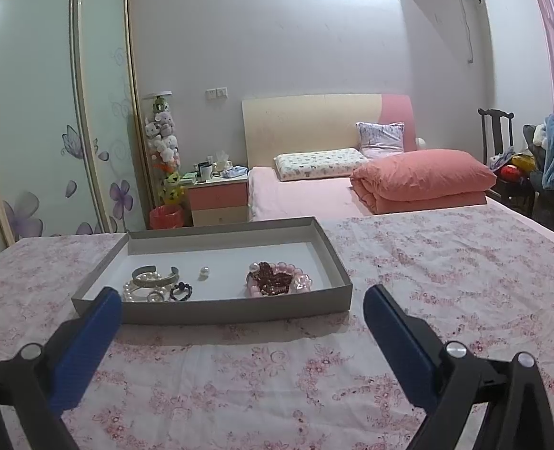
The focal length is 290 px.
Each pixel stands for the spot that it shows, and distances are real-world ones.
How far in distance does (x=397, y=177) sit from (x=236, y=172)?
4.146 ft

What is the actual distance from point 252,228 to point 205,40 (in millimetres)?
2191

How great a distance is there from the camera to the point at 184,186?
2.10 metres

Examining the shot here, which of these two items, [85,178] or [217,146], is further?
[217,146]

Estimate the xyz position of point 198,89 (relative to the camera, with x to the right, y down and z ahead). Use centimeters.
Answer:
(-62.0, -109.9, 213.6)

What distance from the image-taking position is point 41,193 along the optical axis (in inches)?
39.98

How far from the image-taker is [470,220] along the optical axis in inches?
19.64

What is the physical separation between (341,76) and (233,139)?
1058 mm

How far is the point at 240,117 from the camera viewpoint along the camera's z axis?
224.9cm

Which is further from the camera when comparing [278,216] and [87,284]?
[278,216]

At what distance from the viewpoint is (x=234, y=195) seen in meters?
2.11

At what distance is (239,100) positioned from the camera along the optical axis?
2.20m

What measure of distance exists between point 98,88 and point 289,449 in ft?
6.66

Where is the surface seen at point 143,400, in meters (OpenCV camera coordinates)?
(-0.109, 0.154, 0.200)

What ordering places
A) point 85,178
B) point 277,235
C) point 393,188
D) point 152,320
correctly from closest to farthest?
1. point 152,320
2. point 277,235
3. point 393,188
4. point 85,178

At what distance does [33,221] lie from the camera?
37.32 inches

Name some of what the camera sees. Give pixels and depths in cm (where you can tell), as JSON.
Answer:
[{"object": "black bead ring", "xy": [181, 291]}, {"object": "silver cuff", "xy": [156, 275], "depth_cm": 37.2}, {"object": "shallow grey tray", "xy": [236, 309], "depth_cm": 29.2}, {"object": "pearl strand", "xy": [136, 290]}]

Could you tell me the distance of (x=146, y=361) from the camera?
0.24 metres
